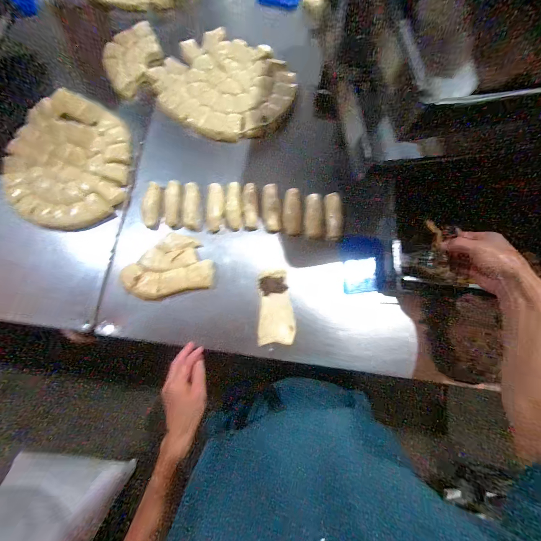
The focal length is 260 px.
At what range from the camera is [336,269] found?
1.778 ft

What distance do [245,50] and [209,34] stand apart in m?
0.12

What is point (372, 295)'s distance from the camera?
0.54 meters

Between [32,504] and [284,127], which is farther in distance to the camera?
[32,504]

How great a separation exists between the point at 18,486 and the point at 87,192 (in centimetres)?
120.9

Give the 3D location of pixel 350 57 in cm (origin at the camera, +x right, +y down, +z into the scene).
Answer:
(14.5, -38.9, 46.9)

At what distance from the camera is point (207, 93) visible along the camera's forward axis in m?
0.62

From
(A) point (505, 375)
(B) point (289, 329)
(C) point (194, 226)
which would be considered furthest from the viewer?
(C) point (194, 226)

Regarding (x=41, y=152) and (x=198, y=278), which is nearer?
(x=198, y=278)

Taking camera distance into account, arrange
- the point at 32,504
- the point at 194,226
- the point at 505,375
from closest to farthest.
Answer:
the point at 505,375, the point at 194,226, the point at 32,504

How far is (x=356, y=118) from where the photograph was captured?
51.4cm

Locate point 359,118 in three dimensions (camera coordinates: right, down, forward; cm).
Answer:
(17.7, -30.2, 51.2)

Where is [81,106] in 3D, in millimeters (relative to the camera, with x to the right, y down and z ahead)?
(-445, -386, 606)

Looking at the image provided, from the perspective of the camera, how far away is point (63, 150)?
0.59 metres

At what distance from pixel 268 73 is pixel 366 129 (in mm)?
294

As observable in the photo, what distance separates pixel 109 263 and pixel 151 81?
1.538ft

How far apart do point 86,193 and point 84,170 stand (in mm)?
58

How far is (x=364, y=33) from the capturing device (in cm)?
44.3

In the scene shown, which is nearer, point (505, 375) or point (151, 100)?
point (505, 375)

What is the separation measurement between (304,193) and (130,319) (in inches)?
18.08

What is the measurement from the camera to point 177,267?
1.766 ft

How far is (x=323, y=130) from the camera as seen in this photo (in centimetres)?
54.6

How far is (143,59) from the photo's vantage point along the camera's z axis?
0.65 meters
